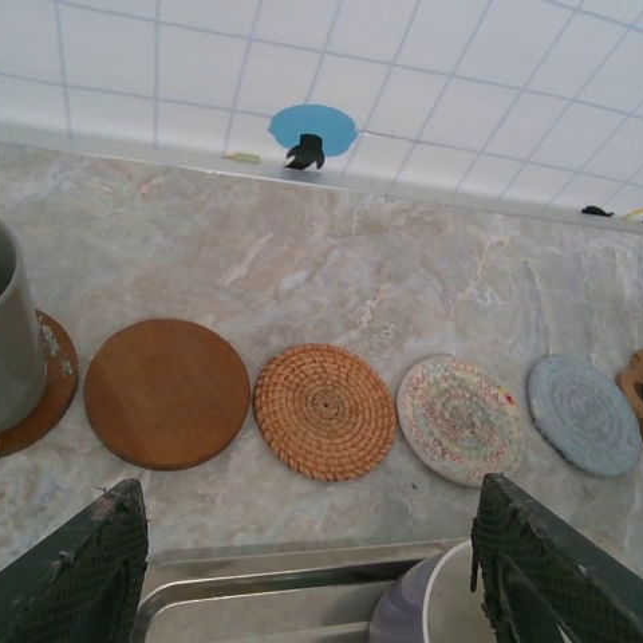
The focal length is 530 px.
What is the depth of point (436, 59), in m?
0.480
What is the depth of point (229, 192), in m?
0.489
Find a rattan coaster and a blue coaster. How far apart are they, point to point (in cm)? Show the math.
Rattan coaster: pixel (324, 409), depth ≈ 38.0 cm
Blue coaster: pixel (580, 411), depth ≈ 44.2 cm
Difference in the image plane ≈ 22.0 cm
Depth difference = 44.2 - 38.0 = 6.2 cm
Distance = √(difference in the image plane² + depth difference²) = √(22.0² + 6.2²) = 22.9 cm
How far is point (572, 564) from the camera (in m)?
0.062
